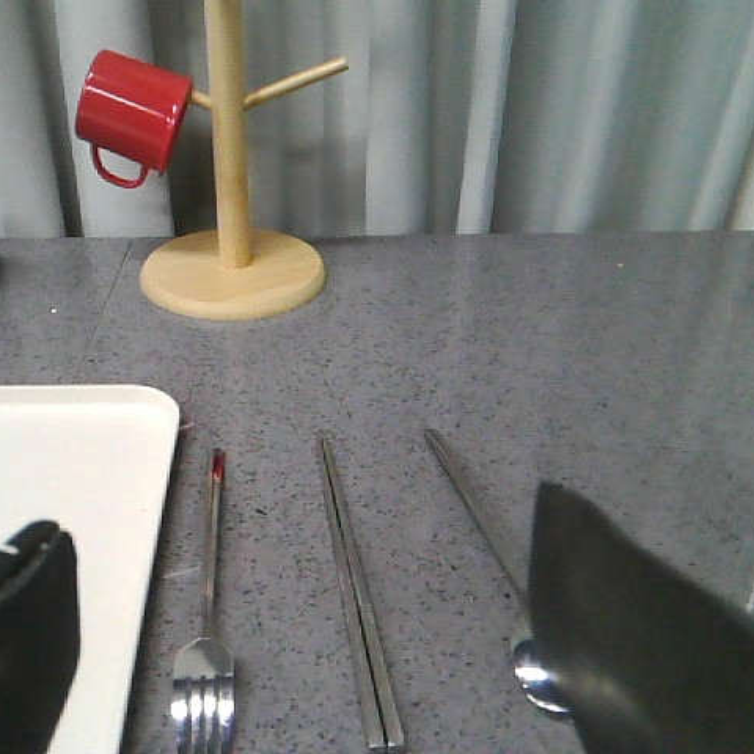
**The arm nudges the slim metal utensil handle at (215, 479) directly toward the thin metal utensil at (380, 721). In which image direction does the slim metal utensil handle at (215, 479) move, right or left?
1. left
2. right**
2. right

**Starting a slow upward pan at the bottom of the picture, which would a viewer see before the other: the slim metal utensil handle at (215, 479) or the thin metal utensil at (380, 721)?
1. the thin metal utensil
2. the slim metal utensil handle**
1. the thin metal utensil

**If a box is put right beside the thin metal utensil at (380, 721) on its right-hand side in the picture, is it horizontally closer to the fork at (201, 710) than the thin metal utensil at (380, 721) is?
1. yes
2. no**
2. no

